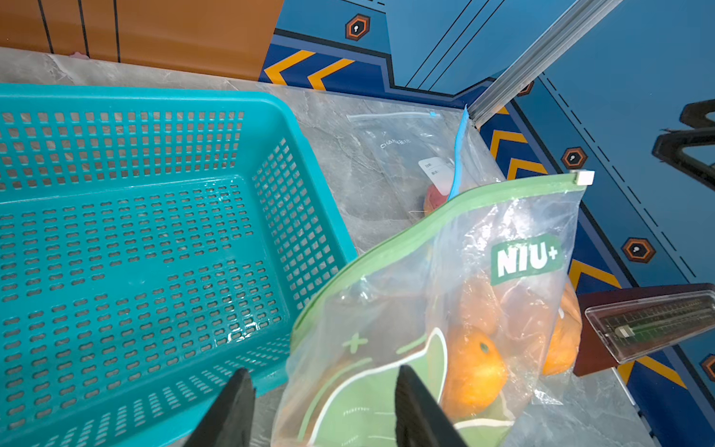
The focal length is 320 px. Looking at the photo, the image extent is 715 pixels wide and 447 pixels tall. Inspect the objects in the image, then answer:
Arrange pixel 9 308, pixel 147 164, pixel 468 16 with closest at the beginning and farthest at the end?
1. pixel 9 308
2. pixel 147 164
3. pixel 468 16

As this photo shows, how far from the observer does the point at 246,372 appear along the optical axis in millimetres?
89

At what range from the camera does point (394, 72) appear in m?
0.640

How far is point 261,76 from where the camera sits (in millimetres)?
521

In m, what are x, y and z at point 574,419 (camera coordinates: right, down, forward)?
(0.317, 0.270, 0.532)

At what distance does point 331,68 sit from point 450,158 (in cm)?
29.6

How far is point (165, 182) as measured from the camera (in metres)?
0.346

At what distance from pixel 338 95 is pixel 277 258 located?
13.61 inches

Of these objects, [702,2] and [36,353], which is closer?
[36,353]

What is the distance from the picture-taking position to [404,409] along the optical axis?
0.092 metres

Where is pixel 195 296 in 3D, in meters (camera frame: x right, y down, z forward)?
(-0.166, 0.069, 0.317)

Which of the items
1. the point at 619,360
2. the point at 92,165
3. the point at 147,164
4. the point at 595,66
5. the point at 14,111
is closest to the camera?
the point at 14,111

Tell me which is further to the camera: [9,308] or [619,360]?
[619,360]

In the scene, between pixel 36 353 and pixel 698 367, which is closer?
pixel 36 353

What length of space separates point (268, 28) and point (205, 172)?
23.4cm

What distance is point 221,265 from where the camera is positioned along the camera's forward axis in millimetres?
345

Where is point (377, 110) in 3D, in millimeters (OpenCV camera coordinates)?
(35, -211, 627)

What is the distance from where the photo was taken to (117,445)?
0.174m

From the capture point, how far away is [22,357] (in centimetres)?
23.3

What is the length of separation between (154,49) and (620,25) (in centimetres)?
82.0

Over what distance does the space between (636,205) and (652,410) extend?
1.173 ft

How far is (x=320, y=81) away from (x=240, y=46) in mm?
164

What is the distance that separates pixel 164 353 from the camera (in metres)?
0.284
